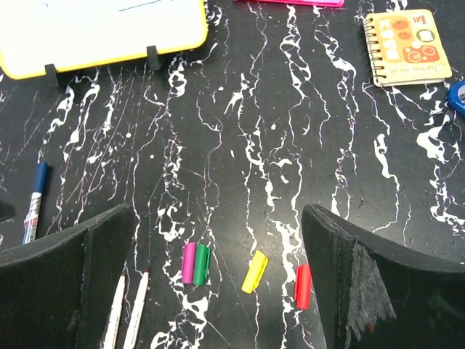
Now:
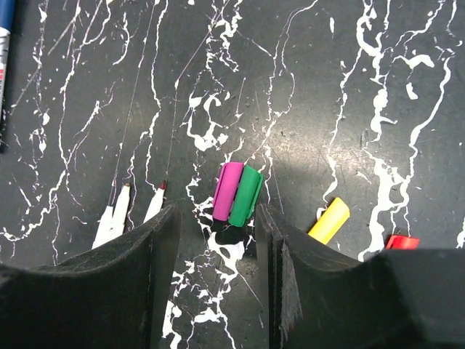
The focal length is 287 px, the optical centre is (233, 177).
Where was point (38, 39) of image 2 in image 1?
[60, 195]
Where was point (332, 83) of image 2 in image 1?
[239, 184]
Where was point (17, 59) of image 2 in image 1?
[45, 210]
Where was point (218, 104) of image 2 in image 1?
[175, 210]
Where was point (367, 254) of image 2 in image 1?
[287, 284]
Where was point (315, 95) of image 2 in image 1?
[231, 193]
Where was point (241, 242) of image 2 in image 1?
[205, 297]
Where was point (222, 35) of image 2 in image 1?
[172, 171]
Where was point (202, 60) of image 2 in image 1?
[162, 187]
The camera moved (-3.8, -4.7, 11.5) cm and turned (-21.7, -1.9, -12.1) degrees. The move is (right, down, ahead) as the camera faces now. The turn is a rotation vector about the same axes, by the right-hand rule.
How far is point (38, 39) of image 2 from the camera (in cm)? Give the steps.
In image 1: (60, 195)
Lens distortion: small
Corrected for the turn = (60, 195) rotated by (21.7, 1.9, 12.1) degrees = (72, 46)
Shift in x = 72 - 38 = 34 px
Pixels from centre = 72 - 233 = -161 px
Depth = (focal length × move right - pixels from centre × move ahead) / shift = (287 × (-3.8) - (-161) × 11.5) / 34 = (-1090.6 - (-1851.5)) / 34 = 760.9 / 34 = 22.4 cm
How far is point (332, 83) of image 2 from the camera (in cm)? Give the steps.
In image 1: (239, 184)
Lens distortion: small
Corrected for the turn = (239, 184) rotated by (21.7, 1.9, 12.1) degrees = (260, 74)
Shift in x = 260 - 332 = -72 px
Pixels from centre = 260 - 233 = 27 px
Depth = (focal length × move right - pixels from centre × move ahead) / shift = (287 × (-3.8) - 27 × 11.5) / (-72) = (-1090.6 - 310.5) / (-72) = -1401.1 / (-72) = 19.5 cm
